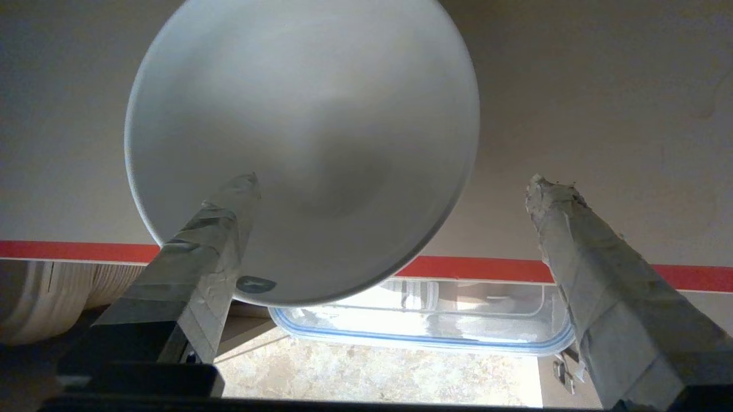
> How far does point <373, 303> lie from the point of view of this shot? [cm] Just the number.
36.6
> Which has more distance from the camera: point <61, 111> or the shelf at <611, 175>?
point <61, 111>
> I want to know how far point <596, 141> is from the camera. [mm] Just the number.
165
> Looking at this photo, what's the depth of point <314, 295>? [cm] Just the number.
10.9
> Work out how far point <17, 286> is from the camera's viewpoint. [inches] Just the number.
11.5
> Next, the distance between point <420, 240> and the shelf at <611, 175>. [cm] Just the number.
10.7
